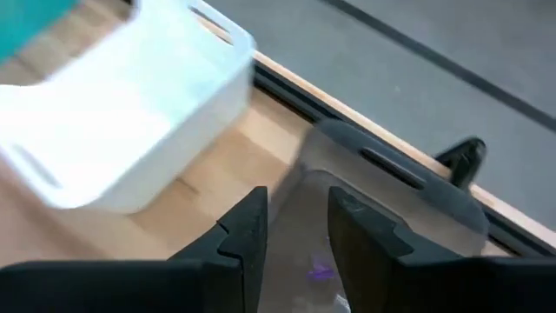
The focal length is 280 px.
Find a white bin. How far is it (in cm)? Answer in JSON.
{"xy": [107, 129], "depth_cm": 28.9}
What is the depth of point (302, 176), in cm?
27.7
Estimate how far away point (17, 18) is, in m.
0.311
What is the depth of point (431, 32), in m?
1.462
